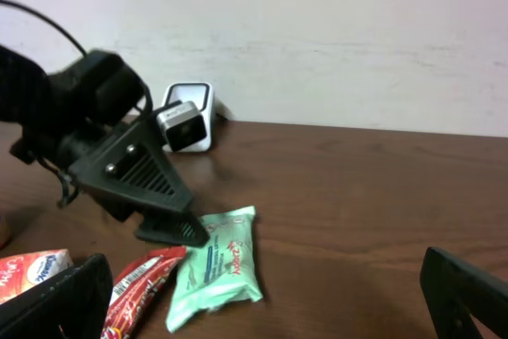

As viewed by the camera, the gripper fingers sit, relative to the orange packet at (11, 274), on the right.
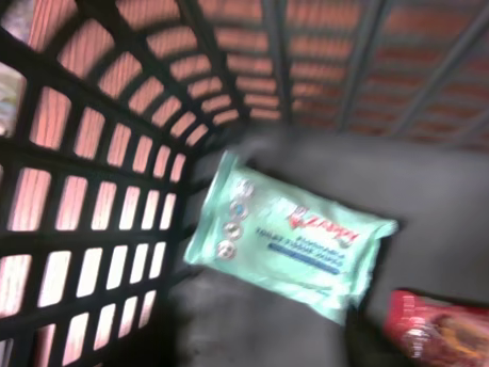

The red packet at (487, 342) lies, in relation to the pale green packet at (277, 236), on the right side of it in the image.
